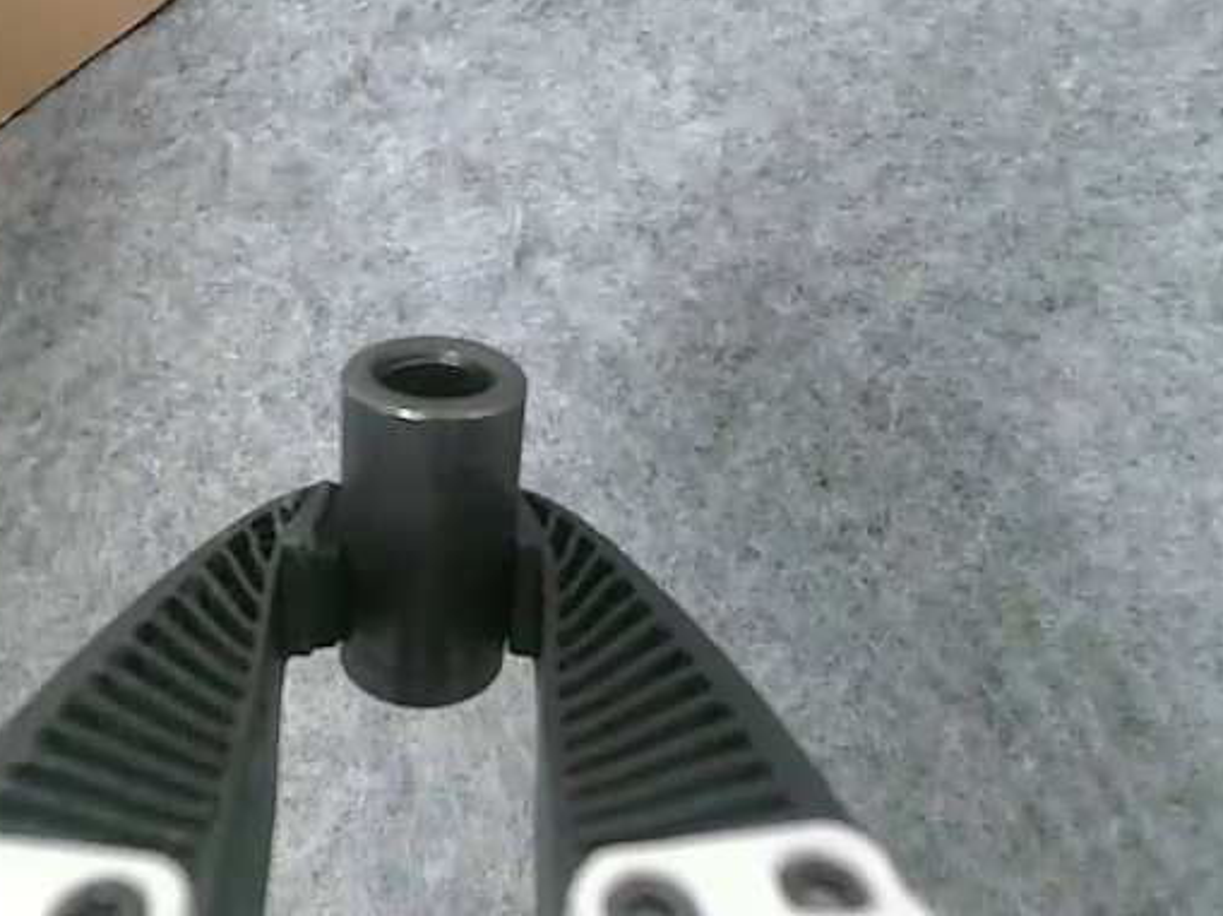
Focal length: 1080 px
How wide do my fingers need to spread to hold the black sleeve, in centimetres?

2.0 cm

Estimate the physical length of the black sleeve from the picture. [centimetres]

4.3 cm

